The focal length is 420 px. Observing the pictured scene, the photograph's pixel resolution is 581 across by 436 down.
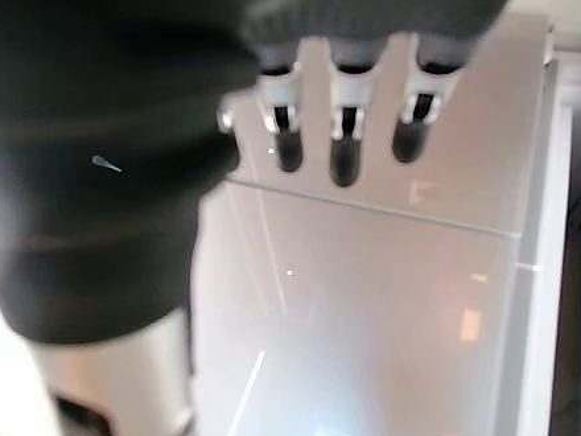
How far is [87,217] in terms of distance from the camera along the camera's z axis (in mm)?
62

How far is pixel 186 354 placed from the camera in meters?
0.089

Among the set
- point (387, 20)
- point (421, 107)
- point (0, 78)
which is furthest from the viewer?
point (421, 107)

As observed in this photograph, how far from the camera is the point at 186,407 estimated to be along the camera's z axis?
3.64 inches

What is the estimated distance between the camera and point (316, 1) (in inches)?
2.73

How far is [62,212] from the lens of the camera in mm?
61

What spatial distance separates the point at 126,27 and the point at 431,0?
4.9 cm

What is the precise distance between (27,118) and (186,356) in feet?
0.183

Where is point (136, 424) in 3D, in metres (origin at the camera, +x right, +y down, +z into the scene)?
(-0.032, 0.043, 0.083)

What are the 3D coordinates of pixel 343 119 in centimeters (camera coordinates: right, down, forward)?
(2.3, -4.2, 18.7)

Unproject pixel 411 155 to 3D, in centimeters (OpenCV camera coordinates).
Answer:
(5.7, -2.9, 20.2)

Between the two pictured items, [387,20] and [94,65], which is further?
[387,20]

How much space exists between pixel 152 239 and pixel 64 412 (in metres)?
0.043

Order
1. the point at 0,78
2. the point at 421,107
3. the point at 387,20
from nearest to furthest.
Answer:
the point at 0,78, the point at 387,20, the point at 421,107

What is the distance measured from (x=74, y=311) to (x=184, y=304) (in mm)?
20

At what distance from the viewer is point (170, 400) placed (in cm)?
8.7

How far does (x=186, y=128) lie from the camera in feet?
0.210

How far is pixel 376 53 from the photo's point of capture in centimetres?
15.0

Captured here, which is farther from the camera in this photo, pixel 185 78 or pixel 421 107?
pixel 421 107

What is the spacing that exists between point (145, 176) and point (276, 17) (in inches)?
1.28

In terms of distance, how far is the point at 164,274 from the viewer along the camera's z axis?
2.90 inches

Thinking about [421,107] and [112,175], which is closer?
[112,175]

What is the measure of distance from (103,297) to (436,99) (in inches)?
5.77
